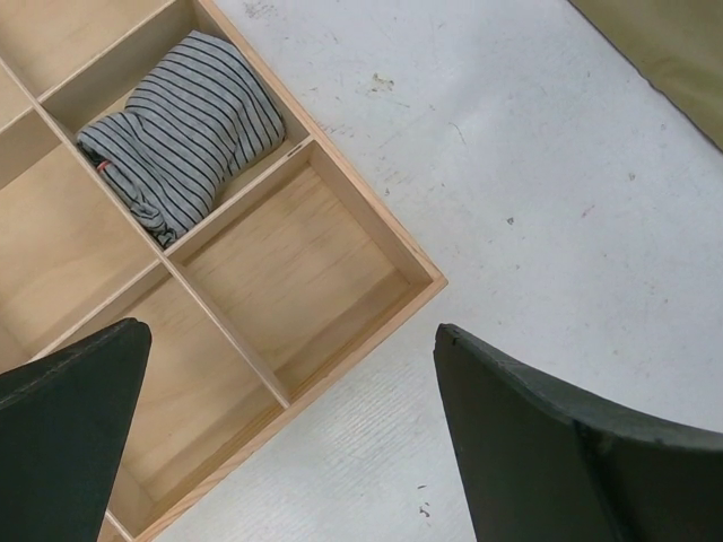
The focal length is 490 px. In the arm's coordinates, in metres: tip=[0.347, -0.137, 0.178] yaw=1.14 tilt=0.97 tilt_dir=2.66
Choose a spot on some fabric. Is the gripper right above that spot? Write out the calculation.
Fabric: at (705, 45)
Where the gripper would land: (282, 324)
Offset right in the picture ≈ 0.296 m
Offset up in the picture ≈ 0.197 m
Picture right, in the arm's axes = (cos(yaw), sin(yaw)) = (cos(1.14), sin(1.14)) = (0.418, 0.909)
Picture up, in the arm's axes = (-sin(yaw), cos(yaw)) = (-0.909, 0.418)
Move = offset right × picture right + offset up × picture up = 0.296 × (0.418, 0.909) + 0.197 × (-0.909, 0.418) = (-0.055, 0.351) m
New position = tip + move = (0.347, -0.137) + (-0.055, 0.351) = (0.292, 0.214) m
Distance to move = √((-0.055)² + 0.351²) = 0.355 m
Lined up (within 0.02 m)? 0.355 ≥ 0.02, so no
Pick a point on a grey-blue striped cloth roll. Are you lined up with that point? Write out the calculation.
Grey-blue striped cloth roll: at (197, 124)
Where the gripper would land: (282, 324)
Offset right in the picture ≈ -0.050 m
Offset up in the picture ≈ 0.110 m
Picture right, in the arm's axes = (cos(yaw), sin(yaw)) = (cos(1.14), sin(1.14)) = (0.418, 0.909)
Picture up, in the arm's axes = (-sin(yaw), cos(yaw)) = (-0.909, 0.418)
Move = offset right × picture right + offset up × picture up = -0.050 × (0.418, 0.909) + 0.110 × (-0.909, 0.418) = (-0.121, 0.001) m
New position = tip + move = (0.347, -0.137) + (-0.121, 0.001) = (0.226, -0.136) m
Distance to move = √((-0.121)² + 0.001²) = 0.121 m
Lined up (within 0.02 m)? 0.121 ≥ 0.02, so no
